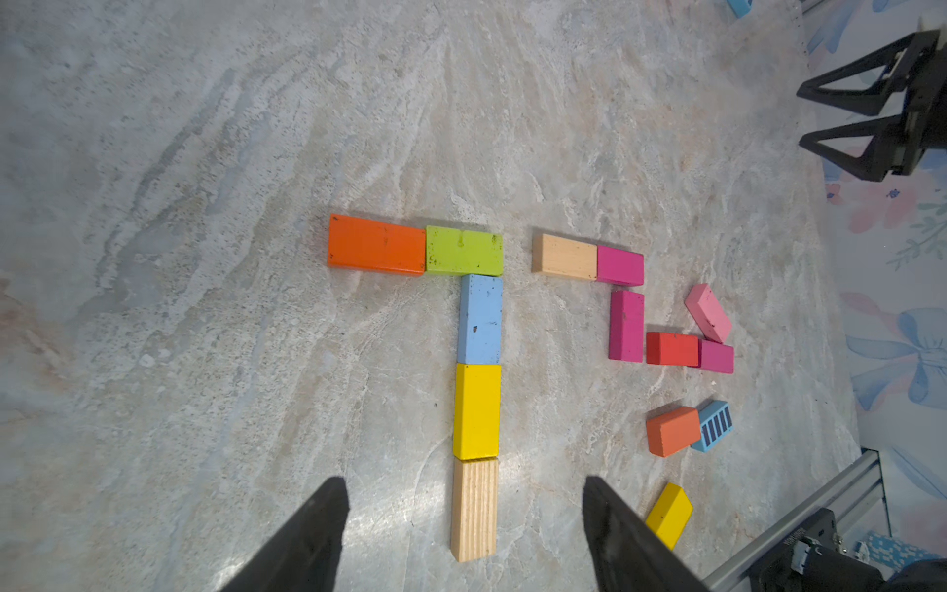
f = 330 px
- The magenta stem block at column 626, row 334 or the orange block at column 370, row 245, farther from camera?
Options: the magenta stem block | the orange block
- the magenta stem block
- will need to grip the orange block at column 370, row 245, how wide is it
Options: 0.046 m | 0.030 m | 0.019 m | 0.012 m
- 0.030 m
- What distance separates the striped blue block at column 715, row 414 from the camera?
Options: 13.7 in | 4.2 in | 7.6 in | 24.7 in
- 13.7 in
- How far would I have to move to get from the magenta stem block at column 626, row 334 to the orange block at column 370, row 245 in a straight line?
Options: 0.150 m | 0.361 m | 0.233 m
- 0.233 m
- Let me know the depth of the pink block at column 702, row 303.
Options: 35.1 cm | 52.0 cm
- 35.1 cm
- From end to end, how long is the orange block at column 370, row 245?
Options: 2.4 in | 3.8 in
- 2.4 in
